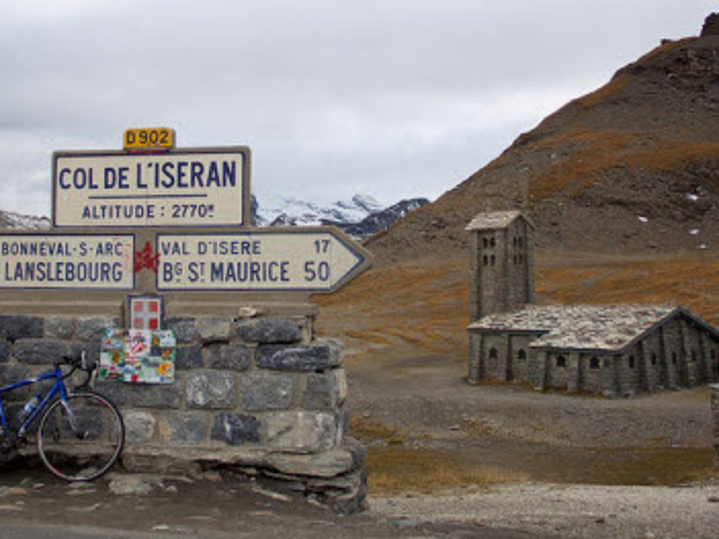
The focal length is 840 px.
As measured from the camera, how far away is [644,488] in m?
14.1

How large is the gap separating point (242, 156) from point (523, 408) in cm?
2519

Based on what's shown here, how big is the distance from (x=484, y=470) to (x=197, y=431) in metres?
15.2

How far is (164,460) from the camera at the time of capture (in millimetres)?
7299

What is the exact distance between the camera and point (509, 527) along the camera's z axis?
6.76 m

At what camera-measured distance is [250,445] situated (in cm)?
730

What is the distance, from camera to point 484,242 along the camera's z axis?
44.9 meters

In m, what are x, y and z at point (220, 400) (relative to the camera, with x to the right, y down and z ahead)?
(-1.24, 1.16, 7.38)

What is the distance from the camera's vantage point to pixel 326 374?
7244 millimetres

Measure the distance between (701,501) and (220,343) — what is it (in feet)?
21.1

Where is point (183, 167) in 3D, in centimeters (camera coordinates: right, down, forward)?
(-167, -97, 783)

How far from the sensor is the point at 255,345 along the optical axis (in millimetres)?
7364

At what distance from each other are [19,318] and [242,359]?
7.40 ft

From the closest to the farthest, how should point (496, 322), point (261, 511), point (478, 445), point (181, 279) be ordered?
1. point (261, 511)
2. point (181, 279)
3. point (478, 445)
4. point (496, 322)

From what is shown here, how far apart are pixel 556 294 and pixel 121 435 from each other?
211 feet

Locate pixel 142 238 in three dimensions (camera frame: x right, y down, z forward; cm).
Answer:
(-207, -29, 784)

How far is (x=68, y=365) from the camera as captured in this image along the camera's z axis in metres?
7.59

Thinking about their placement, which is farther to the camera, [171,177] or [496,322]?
[496,322]

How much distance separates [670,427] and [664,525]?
2223 cm

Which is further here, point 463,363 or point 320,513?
point 463,363

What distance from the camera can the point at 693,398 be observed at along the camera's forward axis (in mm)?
33529

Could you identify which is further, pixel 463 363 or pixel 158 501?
pixel 463 363

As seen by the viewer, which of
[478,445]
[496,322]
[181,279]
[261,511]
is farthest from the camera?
[496,322]
